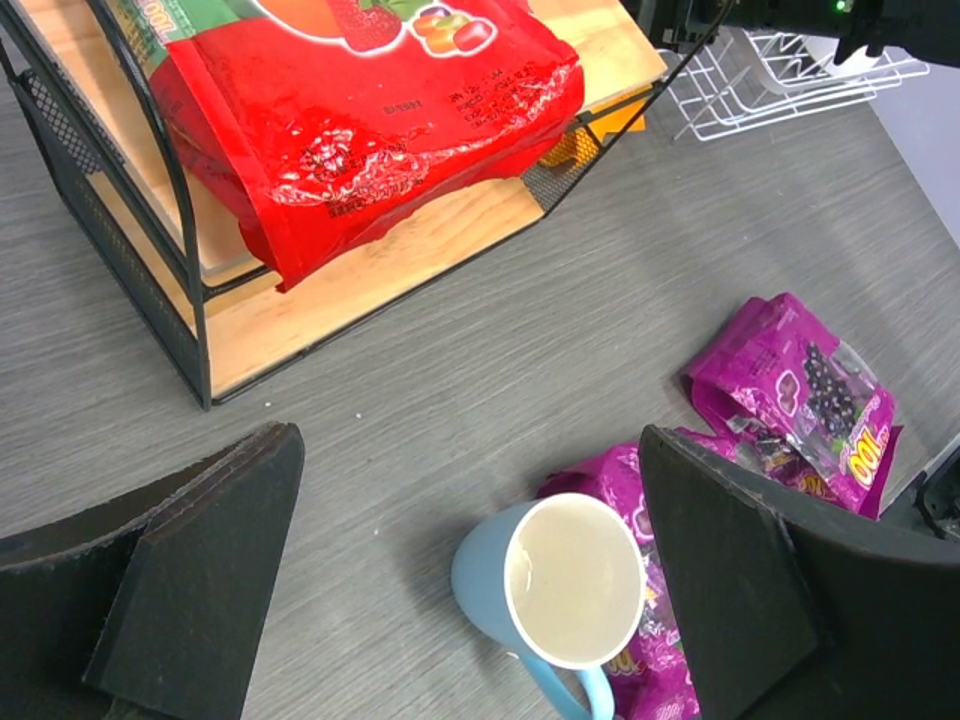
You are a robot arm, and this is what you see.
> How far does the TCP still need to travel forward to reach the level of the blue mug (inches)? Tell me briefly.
1.9 inches forward.
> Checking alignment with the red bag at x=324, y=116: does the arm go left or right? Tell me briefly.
Should be left.
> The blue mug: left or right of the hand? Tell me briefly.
Right, that's it.
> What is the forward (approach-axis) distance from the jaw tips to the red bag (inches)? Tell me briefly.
Roughly 3.5 inches.
